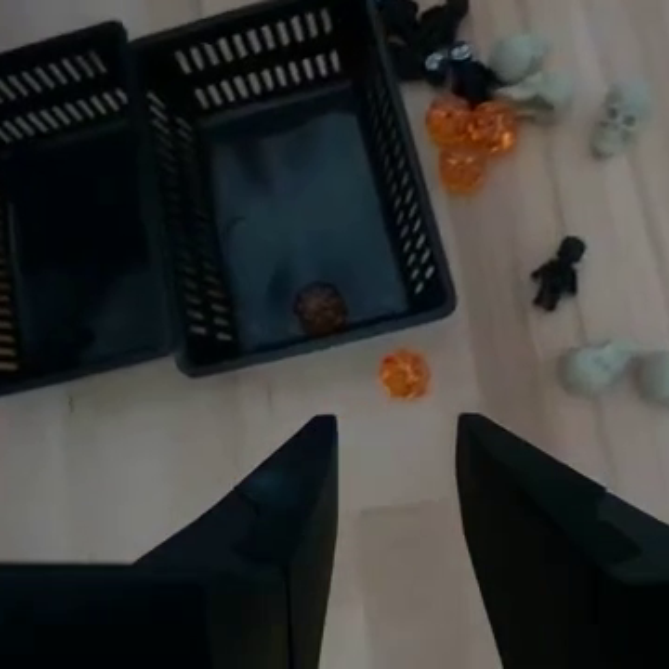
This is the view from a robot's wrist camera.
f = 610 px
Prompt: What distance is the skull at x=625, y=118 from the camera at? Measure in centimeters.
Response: About 28.0 cm

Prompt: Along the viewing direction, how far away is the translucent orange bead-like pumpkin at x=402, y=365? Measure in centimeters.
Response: About 27.4 cm

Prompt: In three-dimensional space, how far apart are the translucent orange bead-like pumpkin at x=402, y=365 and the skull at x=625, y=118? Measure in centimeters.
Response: About 15.5 cm

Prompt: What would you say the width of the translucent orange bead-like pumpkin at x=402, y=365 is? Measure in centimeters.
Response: About 2.3 cm

